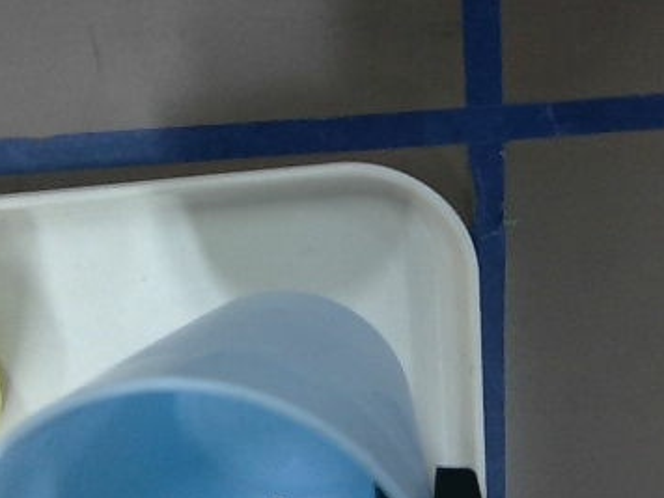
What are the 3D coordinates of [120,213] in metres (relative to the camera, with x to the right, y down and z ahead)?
(-0.057, -0.010, 0.234)

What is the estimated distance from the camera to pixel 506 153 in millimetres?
234

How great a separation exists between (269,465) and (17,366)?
0.267 feet

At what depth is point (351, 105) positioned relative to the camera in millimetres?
228

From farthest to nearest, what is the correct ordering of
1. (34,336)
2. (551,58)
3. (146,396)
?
1. (34,336)
2. (551,58)
3. (146,396)

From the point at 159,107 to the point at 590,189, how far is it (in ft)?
0.39

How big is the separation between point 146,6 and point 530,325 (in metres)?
0.14

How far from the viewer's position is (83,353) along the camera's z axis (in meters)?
0.25

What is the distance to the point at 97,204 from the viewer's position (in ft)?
0.77

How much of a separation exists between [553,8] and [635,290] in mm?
86

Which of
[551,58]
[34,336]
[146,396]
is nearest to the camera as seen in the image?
[146,396]

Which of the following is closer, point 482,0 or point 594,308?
point 482,0

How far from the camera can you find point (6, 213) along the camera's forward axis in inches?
9.21

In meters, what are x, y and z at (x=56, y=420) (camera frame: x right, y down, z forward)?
(-0.050, 0.031, 0.161)

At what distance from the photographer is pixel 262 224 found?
0.24 m

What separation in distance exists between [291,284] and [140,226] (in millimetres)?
44

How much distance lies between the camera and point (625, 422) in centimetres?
26.6

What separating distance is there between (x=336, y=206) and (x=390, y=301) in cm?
3.3

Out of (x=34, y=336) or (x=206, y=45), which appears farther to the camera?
(x=34, y=336)

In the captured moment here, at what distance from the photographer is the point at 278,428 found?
21.9 cm

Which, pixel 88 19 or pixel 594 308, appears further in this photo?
pixel 594 308

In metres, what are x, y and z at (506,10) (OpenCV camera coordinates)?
(0.045, -0.062, 0.220)

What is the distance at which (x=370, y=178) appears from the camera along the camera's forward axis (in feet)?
0.75
